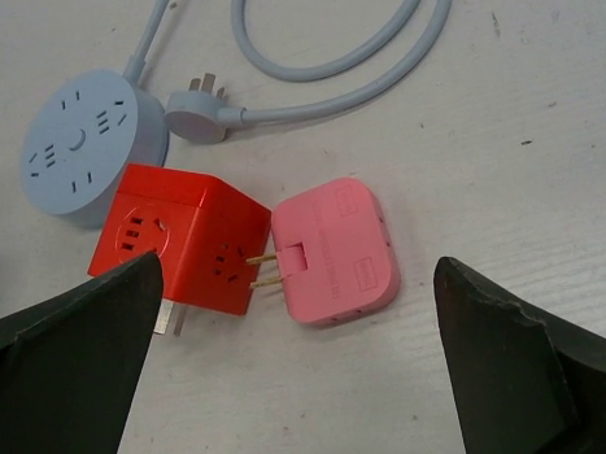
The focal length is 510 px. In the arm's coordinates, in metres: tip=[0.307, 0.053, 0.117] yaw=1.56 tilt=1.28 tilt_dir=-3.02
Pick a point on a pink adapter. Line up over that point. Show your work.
Pink adapter: at (334, 256)
Going straight down, the gripper lands at: (394, 321)
Offset right in the picture ≈ -0.022 m
Offset up in the picture ≈ 0.030 m
Picture right, in the arm's axes = (cos(yaw), sin(yaw)) = (cos(1.56), sin(1.56)) = (0.011, 1.000)
Picture up, in the arm's axes = (-sin(yaw), cos(yaw)) = (-1.000, 0.011)
Move = offset right × picture right + offset up × picture up = -0.022 × (0.011, 1.000) + 0.030 × (-1.000, 0.011) = (-0.030, -0.022) m
Goal = tip + move = (0.307, 0.053) + (-0.030, -0.022) = (0.277, 0.031) m
Distance to move = √((-0.030)² + (-0.022)²) = 0.037 m
Lined up to begin with (within 0.02 m)? 0.037 ≥ 0.02, so no
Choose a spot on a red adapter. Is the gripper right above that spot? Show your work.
Red adapter: at (192, 218)
Going straight down, the gripper lands at: (394, 321)
Offset right in the picture ≈ -0.072 m
Offset up in the picture ≈ 0.040 m
Picture right, in the arm's axes = (cos(yaw), sin(yaw)) = (cos(1.56), sin(1.56)) = (0.011, 1.000)
Picture up, in the arm's axes = (-sin(yaw), cos(yaw)) = (-1.000, 0.011)
Move = offset right × picture right + offset up × picture up = -0.072 × (0.011, 1.000) + 0.040 × (-1.000, 0.011) = (-0.041, -0.072) m
Goal = tip + move = (0.307, 0.053) + (-0.041, -0.072) = (0.266, -0.019) m
Distance to move = √((-0.041)² + (-0.072)²) = 0.083 m
Lined up (within 0.02 m)? 0.083 ≥ 0.02, so no
